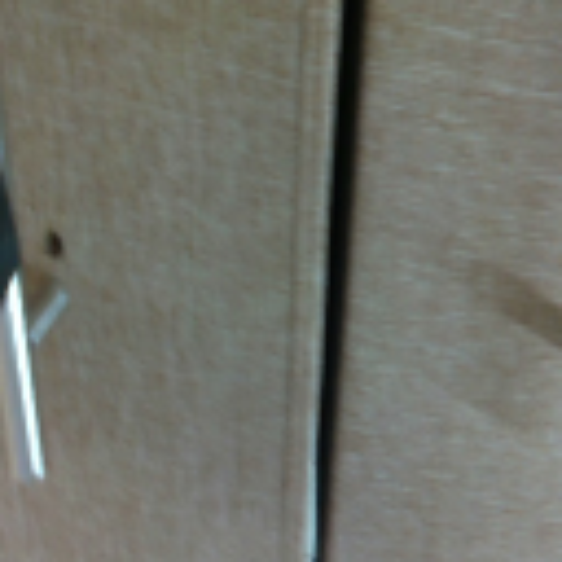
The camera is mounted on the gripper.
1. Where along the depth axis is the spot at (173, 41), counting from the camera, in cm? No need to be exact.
17 cm or so.
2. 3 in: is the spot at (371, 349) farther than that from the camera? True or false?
True
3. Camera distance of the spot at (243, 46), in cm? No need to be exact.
It's 17 cm away.
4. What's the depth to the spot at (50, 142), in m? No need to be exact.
Roughly 0.19 m.
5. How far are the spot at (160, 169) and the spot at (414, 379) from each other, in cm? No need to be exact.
11 cm
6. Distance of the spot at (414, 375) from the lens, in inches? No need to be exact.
8 in from the camera.
